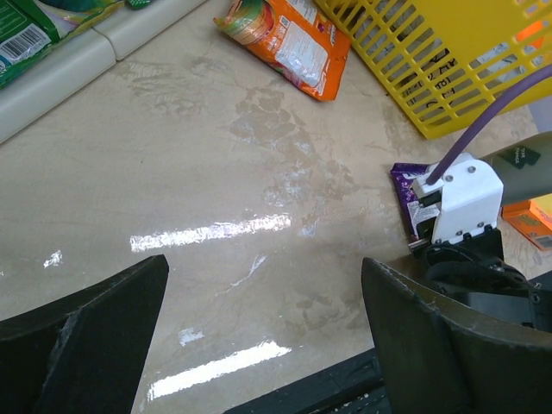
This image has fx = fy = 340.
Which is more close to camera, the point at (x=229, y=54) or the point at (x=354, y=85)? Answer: Should be the point at (x=229, y=54).
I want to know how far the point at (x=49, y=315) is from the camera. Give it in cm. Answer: Depth: 8.2 cm.
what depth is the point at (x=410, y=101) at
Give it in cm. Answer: Somewhere near 46.9 cm.
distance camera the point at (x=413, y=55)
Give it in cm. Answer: It's roughly 41.0 cm from the lens.
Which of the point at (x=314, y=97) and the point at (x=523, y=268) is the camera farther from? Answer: Probably the point at (x=523, y=268).
